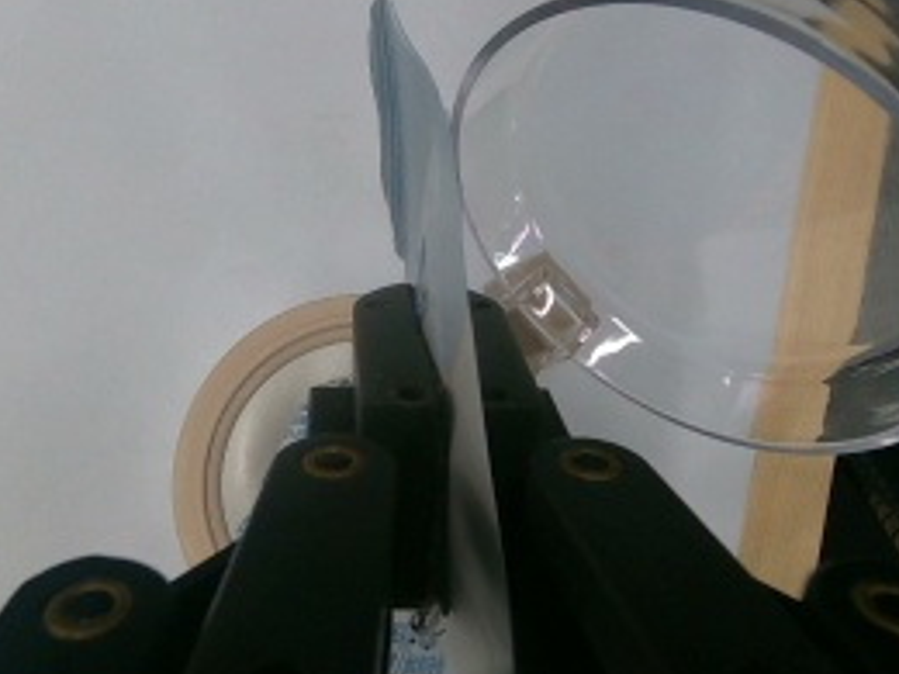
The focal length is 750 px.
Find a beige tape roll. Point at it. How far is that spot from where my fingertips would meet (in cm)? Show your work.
Where the fingertips would meet: at (436, 380), depth ≈ 11.2 cm
Beige tape roll: at (292, 357), depth ≈ 15.6 cm
Forward = object depth − fingertip depth = 15.6 − 11.2 = 4.4 cm
Right of the fingertips ≈ -2.6 cm
Down from the fingertips ≈ -0.4 cm
Distance = √(forward² + right² + down²) = √(4.4² + (-2.6)² + (-0.4)²) = 5.1 cm
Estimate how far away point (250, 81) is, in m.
0.254
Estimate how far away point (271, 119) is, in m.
0.253
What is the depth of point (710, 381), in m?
0.133
